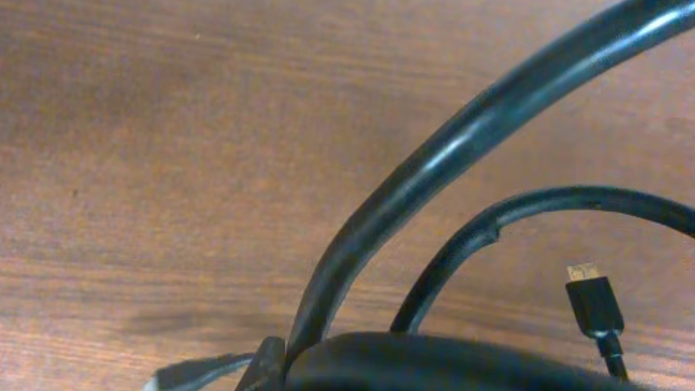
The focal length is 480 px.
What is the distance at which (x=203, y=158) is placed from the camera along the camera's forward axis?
0.286m

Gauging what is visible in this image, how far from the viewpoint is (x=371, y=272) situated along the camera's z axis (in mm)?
283

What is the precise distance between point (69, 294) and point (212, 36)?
0.602ft

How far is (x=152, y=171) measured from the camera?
27.9 cm

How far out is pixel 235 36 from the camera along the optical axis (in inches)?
12.36

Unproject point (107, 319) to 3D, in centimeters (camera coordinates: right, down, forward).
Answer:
(-13.2, 6.8, 25.1)

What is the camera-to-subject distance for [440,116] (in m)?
0.321

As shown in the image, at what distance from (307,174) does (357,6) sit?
0.130 m

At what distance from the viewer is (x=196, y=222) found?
274mm

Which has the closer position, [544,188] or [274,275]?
[274,275]

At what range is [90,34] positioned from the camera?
0.297 metres

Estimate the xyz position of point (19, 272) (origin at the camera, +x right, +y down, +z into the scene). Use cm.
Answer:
(-18.2, 4.3, 25.0)

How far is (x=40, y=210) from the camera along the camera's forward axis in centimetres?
26.1

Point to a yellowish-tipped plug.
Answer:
(592, 303)

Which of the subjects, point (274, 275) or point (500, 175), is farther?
point (500, 175)

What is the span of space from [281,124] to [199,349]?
0.468 feet

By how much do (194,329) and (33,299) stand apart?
3.56 inches

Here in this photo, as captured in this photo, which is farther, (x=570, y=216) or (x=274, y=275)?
(x=570, y=216)
